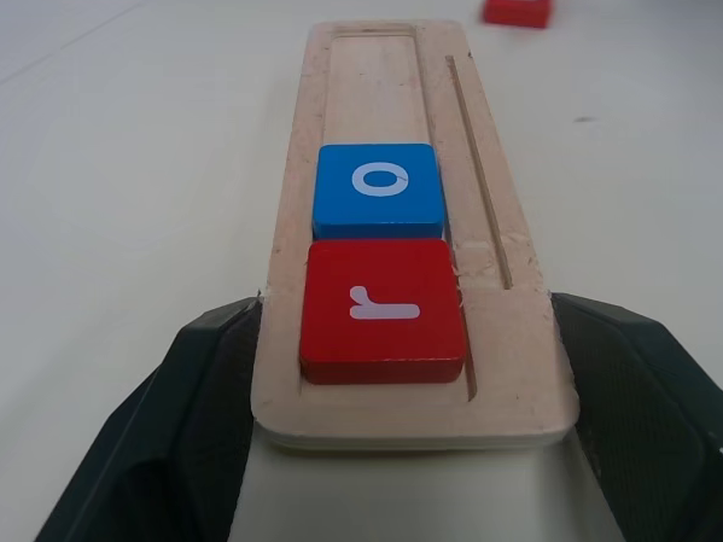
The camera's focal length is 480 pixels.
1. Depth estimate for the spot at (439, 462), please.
Around 8.8 centimetres.
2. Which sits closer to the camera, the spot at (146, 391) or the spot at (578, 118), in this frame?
The spot at (146, 391).
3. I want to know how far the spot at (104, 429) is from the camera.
Around 6.4 centimetres.
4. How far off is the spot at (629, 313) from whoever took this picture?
Around 8.1 centimetres.
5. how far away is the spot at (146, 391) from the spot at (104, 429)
Around 0.7 centimetres.
